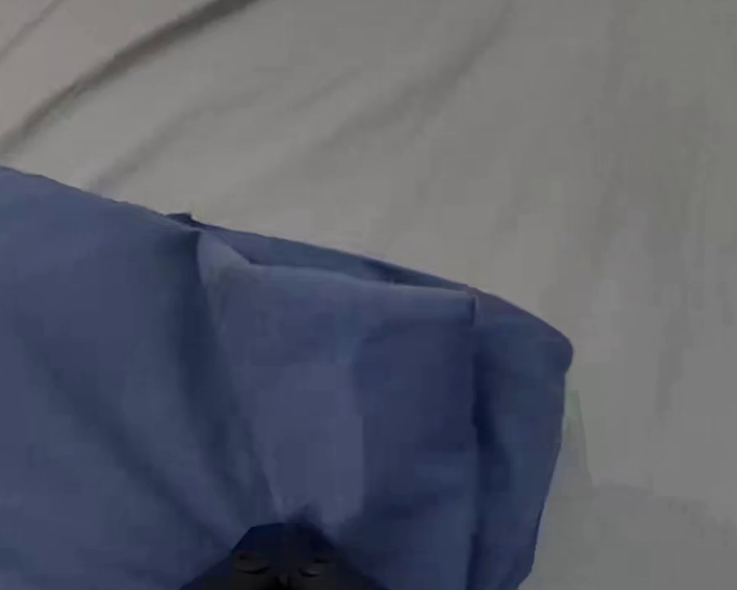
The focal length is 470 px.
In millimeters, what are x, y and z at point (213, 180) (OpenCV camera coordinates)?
(-56, -43, 165)

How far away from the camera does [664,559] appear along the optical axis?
0.333 ft

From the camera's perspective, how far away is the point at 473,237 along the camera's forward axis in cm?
14.5

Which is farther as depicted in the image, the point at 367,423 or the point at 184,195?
the point at 184,195

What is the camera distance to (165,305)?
0.12 m

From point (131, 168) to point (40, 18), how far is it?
0.24 metres

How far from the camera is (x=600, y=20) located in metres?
0.19

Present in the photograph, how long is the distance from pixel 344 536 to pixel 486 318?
5.7 centimetres

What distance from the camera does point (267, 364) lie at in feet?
0.34

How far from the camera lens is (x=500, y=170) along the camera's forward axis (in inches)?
6.13

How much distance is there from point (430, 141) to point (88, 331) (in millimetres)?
129

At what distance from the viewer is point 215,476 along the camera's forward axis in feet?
0.35

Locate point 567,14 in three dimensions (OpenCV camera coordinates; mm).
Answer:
(101, -135, 193)

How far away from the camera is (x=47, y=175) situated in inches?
7.10

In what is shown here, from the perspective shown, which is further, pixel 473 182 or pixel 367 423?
pixel 473 182

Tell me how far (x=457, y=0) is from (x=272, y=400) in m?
0.20

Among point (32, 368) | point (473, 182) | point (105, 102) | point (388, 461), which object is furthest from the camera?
point (105, 102)

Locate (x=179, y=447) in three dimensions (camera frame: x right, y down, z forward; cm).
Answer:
(-4.8, 3.9, 10.9)

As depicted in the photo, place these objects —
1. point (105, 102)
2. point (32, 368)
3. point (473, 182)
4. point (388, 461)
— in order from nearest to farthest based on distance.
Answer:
point (388, 461), point (32, 368), point (473, 182), point (105, 102)

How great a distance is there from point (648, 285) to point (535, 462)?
73 mm

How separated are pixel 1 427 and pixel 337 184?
134 millimetres

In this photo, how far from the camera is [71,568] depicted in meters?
0.10

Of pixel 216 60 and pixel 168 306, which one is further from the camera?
pixel 216 60
